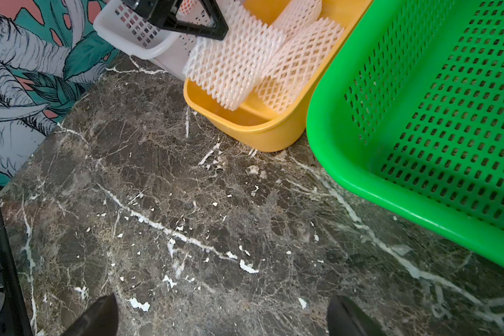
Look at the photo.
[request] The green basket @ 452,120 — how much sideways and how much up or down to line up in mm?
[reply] 207 mm right, then 12 mm up
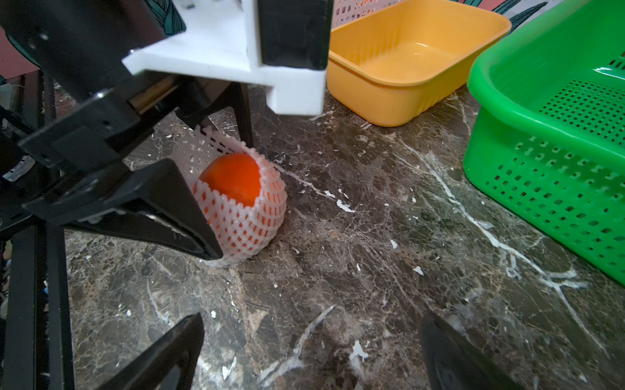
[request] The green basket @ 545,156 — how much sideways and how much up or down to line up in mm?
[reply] 165 mm right, then 45 mm up
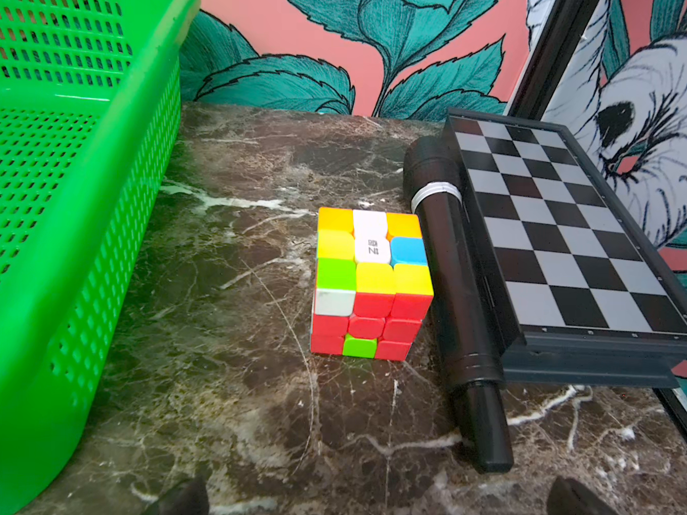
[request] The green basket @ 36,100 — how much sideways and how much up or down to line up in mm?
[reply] 283 mm left, then 98 mm up
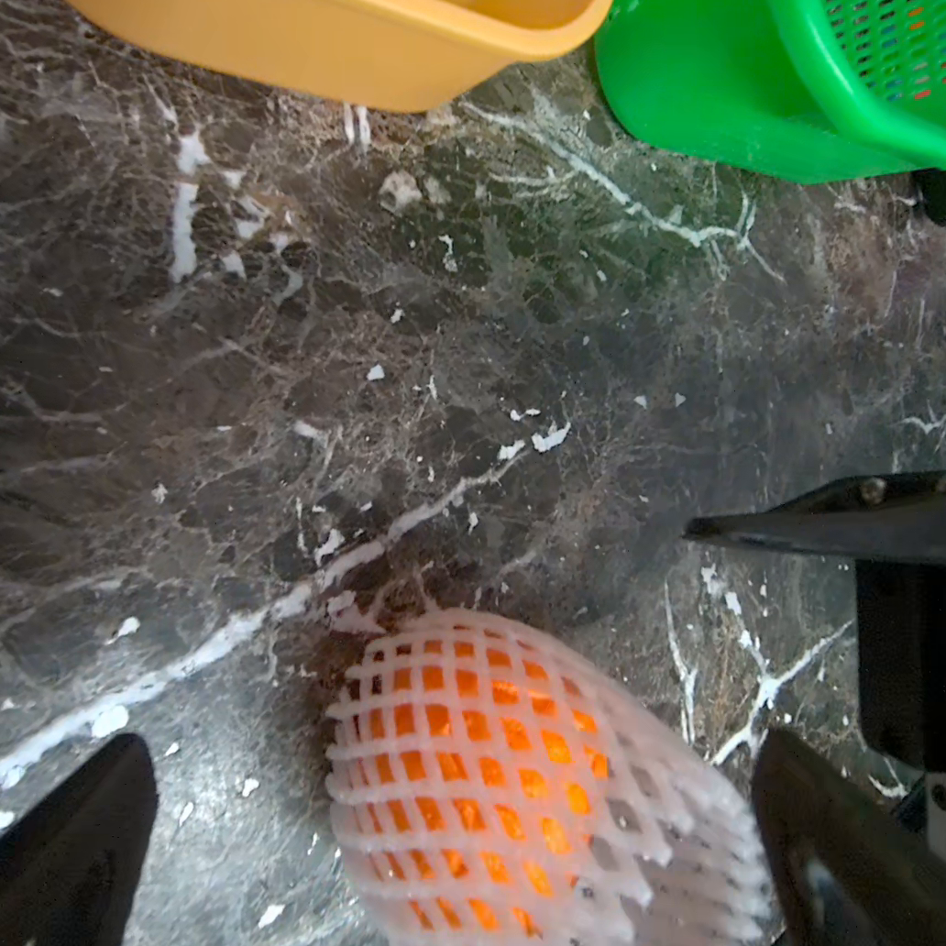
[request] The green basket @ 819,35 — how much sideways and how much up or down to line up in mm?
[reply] 107 mm right, then 99 mm up
